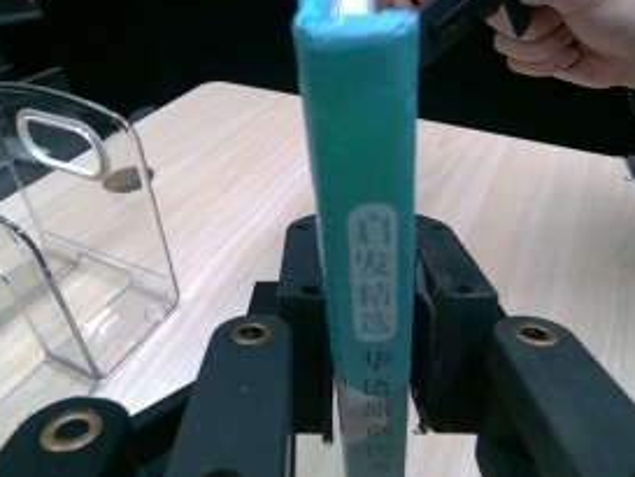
Give the 3D distance separating point (226, 394) and point (354, 245). Give it in inches. 0.9 inches
Give the 3D distance separating point (1, 308) and point (305, 268). Give it in inches. 13.5 inches
Give the 3D distance separating point (154, 294) and point (259, 159). Give it in inches. 8.2 inches
Figure out whether point (491, 252) or point (305, 268) is nearer the camera. Point (305, 268)
Give the depth of point (226, 394) relative to the camera. Give it in inches. 2.4 inches
the camera and point (259, 159) less than 48 inches apart? Yes or no? Yes
Where along the depth axis is point (1, 308), counting from the camera in inches? 13.8 inches
